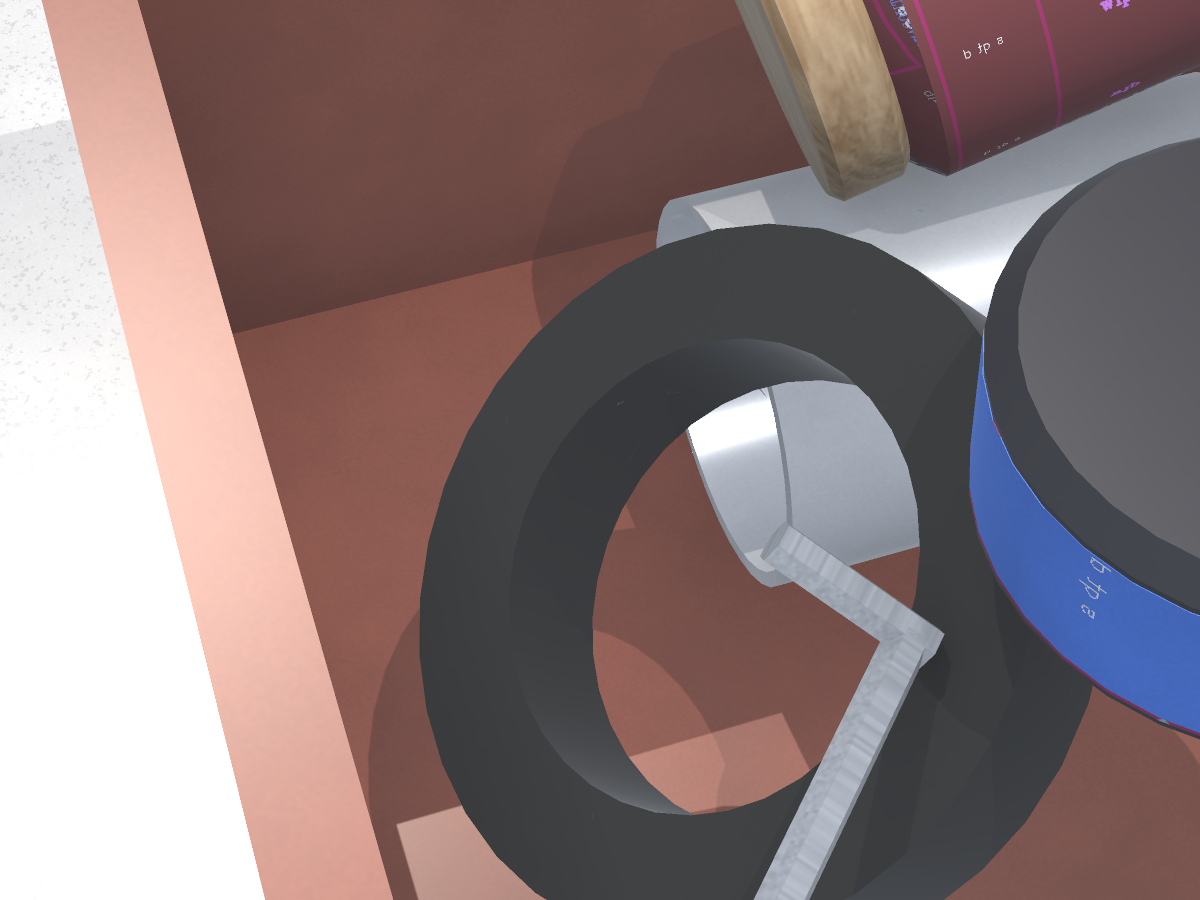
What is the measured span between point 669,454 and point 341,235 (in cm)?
8.8

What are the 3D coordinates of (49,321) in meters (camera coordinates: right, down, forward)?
(-0.128, -0.030, 0.505)

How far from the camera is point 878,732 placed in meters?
0.299

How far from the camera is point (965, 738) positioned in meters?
0.306

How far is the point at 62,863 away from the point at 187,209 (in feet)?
0.752

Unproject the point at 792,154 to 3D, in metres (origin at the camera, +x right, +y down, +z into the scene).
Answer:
(0.045, -0.070, 0.511)

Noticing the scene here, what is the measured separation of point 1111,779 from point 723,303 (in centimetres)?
14.9

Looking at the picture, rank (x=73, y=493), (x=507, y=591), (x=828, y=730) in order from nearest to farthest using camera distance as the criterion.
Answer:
1. (x=507, y=591)
2. (x=828, y=730)
3. (x=73, y=493)

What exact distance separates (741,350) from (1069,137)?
0.090m

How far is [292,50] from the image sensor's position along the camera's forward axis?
435mm

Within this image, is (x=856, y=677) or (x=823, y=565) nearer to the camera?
(x=823, y=565)

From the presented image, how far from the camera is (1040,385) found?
27.2 centimetres

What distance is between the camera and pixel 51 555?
0.469 metres

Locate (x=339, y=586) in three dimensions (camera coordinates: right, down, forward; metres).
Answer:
(-0.055, 0.029, 0.461)

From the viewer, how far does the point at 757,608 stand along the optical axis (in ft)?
1.503

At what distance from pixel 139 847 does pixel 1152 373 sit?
9.54 inches

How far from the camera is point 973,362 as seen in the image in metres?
0.320

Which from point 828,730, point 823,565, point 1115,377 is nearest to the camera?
point 1115,377

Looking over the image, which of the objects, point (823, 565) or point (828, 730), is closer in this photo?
point (823, 565)

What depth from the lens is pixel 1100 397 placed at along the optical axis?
0.885 feet

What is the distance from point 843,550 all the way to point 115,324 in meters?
0.197

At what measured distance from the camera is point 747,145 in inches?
19.82
